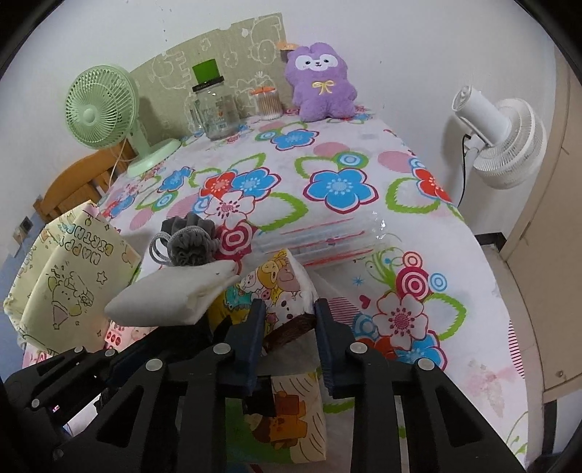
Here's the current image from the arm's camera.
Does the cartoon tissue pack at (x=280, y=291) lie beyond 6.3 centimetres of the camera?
Yes
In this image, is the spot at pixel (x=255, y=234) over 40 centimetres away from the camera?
No
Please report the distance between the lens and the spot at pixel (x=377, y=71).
41.0 centimetres
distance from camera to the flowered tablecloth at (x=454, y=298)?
13.1 centimetres
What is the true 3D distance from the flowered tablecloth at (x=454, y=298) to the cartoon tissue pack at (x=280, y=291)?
13.0 centimetres
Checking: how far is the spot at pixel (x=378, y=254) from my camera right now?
17.2 centimetres
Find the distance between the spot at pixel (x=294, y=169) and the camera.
28.1 centimetres
